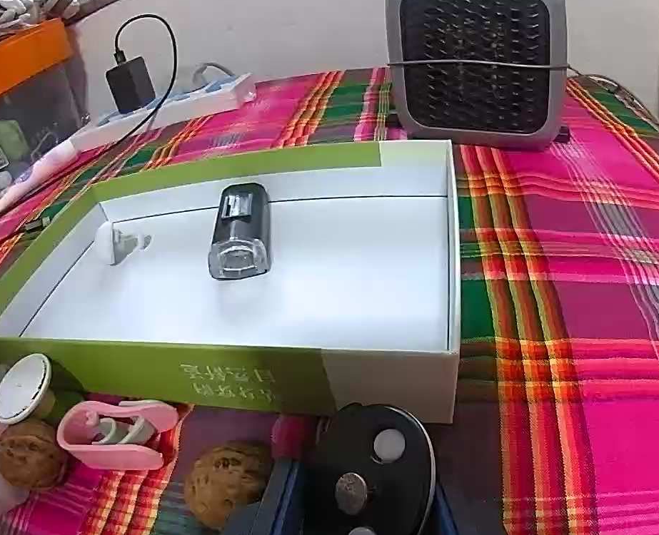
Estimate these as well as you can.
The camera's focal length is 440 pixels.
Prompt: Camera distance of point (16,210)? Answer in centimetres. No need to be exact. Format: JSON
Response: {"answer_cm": 41}

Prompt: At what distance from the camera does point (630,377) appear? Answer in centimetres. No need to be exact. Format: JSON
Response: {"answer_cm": 13}

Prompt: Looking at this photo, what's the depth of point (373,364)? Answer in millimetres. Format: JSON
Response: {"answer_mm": 119}

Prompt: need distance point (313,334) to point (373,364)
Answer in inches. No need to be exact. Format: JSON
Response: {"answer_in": 2}

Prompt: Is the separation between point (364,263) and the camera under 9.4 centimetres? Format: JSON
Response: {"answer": false}

